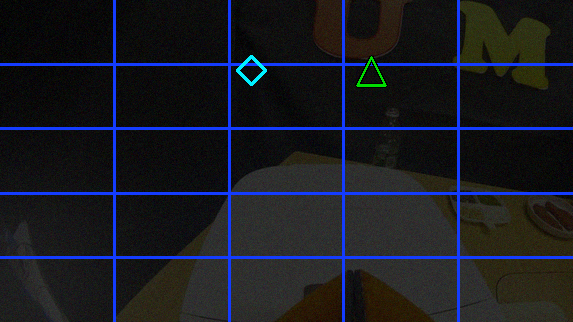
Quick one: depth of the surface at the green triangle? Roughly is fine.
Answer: It's 623 millimeters away.
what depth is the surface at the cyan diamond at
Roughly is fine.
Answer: Its depth is about 770 millimeters.
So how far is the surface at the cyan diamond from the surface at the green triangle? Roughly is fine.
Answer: Best guess: 390 millimeters.
